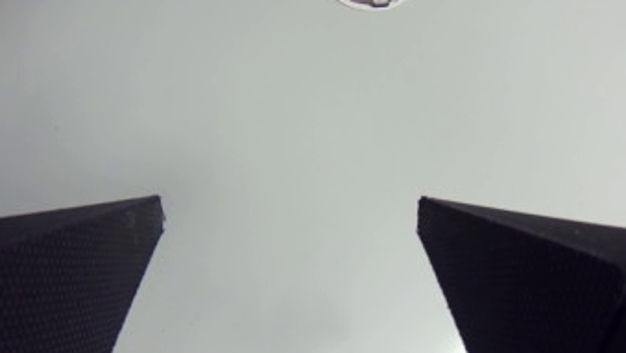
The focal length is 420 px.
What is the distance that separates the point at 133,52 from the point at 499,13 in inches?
14.88

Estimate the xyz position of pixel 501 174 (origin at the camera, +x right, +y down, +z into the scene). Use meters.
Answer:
(0.161, 0.003, 0.337)

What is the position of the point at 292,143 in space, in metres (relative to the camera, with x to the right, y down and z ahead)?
(-0.016, -0.027, 0.337)

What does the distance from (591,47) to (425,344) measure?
369 millimetres

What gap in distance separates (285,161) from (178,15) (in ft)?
0.604

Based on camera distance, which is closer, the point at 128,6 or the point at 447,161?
the point at 447,161

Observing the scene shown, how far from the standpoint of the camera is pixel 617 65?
385 millimetres

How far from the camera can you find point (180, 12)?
0.374m

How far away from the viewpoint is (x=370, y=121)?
13.64 inches

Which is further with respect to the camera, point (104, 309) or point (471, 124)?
point (471, 124)

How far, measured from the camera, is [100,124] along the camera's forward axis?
0.332 meters

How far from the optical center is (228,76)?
1.158 ft

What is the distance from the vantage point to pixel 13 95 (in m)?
0.335

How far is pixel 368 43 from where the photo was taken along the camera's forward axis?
1.221 ft

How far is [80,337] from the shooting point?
2.96 inches

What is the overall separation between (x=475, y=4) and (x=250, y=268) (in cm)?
34.4

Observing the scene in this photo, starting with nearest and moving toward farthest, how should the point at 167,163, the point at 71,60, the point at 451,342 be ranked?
the point at 451,342, the point at 167,163, the point at 71,60

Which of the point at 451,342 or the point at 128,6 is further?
the point at 128,6

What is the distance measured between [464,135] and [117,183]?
0.962 ft

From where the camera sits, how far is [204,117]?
1.114 ft

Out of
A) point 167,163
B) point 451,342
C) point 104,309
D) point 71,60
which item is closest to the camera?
point 104,309

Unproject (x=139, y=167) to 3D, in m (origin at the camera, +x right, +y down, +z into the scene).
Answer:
(-0.140, -0.004, 0.322)

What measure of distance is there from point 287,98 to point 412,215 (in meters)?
0.141
